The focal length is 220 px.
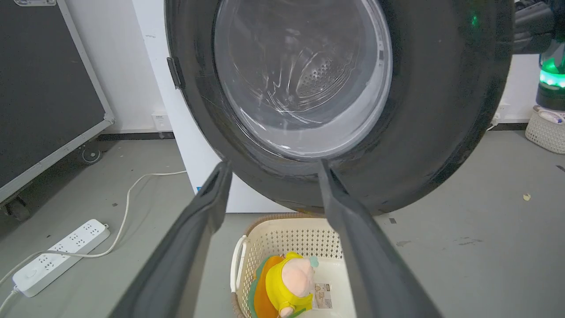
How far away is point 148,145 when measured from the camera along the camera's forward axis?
3.867ft

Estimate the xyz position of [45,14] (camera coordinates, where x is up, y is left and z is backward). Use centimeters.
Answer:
(52.9, 89.0, -75.6)

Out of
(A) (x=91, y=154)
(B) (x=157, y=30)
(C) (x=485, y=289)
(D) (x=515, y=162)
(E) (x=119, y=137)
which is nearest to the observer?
(B) (x=157, y=30)

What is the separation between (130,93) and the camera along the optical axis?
1.09 meters

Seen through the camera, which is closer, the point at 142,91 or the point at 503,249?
the point at 503,249

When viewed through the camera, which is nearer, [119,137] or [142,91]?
[142,91]

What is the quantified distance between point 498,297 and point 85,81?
5.334 feet

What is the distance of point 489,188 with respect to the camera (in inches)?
29.70

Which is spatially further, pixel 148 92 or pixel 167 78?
pixel 148 92

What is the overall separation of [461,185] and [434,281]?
0.45 metres

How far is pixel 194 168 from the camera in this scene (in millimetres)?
594

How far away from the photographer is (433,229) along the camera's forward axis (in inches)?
25.07

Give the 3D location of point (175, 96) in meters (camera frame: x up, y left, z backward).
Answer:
(0.126, 0.232, -0.480)

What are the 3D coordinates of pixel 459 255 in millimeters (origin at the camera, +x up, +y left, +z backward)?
(-278, -493, -564)

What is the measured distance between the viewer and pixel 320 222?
0.51m

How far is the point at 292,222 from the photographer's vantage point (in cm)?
51.8

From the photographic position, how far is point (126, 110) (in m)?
1.14

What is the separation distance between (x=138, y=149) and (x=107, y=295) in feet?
2.62

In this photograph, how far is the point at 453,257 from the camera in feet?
1.84

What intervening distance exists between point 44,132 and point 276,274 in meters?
1.01

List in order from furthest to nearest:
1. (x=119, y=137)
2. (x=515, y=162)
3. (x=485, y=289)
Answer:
(x=119, y=137)
(x=515, y=162)
(x=485, y=289)

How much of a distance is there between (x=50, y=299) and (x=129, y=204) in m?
0.34

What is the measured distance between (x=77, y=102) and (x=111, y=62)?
244 mm
